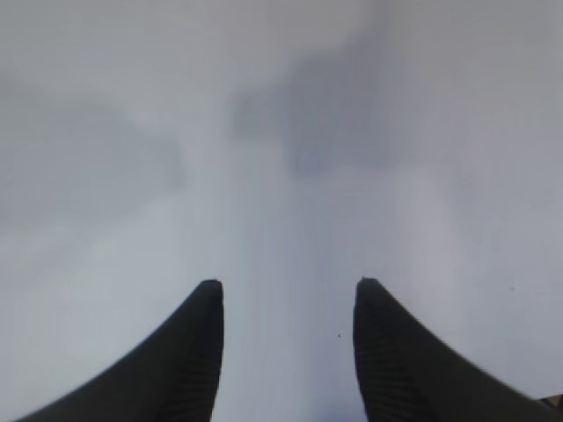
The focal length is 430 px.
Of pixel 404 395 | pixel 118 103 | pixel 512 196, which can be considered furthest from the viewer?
pixel 512 196

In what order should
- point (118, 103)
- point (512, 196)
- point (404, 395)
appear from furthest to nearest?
1. point (512, 196)
2. point (118, 103)
3. point (404, 395)

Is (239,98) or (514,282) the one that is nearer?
(239,98)

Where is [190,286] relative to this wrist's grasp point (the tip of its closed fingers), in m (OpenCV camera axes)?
(-0.052, 0.018, 0.117)

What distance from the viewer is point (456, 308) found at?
25.7 cm

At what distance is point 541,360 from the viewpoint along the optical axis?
0.267 m

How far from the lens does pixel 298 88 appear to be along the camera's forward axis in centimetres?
23.4

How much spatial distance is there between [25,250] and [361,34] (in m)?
0.211

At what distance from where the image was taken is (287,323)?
24.6 centimetres

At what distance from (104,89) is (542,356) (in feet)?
0.972

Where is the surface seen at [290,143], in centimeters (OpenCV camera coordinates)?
(0.5, -2.9, 23.7)

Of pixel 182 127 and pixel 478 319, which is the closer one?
pixel 182 127

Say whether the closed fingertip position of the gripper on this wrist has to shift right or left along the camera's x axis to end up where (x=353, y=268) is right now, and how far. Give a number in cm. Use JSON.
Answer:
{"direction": "right", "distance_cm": 3.8}

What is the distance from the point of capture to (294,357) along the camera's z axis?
0.248 m

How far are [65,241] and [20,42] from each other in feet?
0.333

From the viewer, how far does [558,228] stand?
260 mm

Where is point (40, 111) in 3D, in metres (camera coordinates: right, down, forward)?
(-0.121, -0.043, 0.220)

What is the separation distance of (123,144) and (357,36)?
5.41 inches

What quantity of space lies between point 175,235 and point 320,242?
0.080m

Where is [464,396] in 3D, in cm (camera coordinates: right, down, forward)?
(2.8, 3.1, 6.7)

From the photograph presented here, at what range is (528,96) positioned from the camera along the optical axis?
0.250 m

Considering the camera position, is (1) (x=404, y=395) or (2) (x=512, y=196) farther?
(2) (x=512, y=196)

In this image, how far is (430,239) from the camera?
0.251 meters

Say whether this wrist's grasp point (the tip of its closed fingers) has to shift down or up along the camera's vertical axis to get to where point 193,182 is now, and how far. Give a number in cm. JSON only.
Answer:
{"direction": "up", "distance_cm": 3.9}

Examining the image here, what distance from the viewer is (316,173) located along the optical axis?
0.787 ft

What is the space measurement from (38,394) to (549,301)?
296mm

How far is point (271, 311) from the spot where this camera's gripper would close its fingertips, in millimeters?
128
